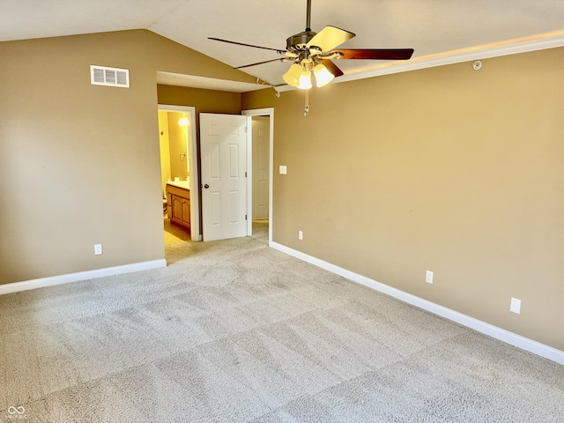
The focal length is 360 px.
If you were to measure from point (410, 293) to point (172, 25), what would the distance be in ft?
12.4

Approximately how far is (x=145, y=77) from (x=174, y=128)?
370cm

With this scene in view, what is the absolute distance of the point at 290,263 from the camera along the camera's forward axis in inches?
194

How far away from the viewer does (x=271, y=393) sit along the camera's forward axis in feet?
7.57

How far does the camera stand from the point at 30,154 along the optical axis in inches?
144

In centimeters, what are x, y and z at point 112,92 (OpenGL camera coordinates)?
(-189, 133, -402)

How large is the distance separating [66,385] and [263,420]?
1329 millimetres

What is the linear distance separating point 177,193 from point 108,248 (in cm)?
242

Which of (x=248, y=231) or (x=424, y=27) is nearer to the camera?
(x=424, y=27)

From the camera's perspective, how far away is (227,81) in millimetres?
4910

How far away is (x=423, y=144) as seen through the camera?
3.38 m

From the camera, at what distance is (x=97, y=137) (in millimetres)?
4004

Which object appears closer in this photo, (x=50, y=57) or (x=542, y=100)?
(x=542, y=100)

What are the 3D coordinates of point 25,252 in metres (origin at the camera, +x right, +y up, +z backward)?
(-2.69, -0.43, -3.79)

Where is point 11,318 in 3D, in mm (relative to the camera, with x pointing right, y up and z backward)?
(-2417, -955, -3219)

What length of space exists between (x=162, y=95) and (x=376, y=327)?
426cm

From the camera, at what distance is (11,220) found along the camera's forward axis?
3.67 m

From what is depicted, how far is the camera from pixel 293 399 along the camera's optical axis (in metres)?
2.26

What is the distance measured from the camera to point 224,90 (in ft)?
18.8

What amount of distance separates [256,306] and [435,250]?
180 cm

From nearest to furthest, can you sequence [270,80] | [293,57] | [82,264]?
[293,57] → [82,264] → [270,80]

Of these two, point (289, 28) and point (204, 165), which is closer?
point (289, 28)

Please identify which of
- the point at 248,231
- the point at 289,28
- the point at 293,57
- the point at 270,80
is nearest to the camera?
the point at 293,57
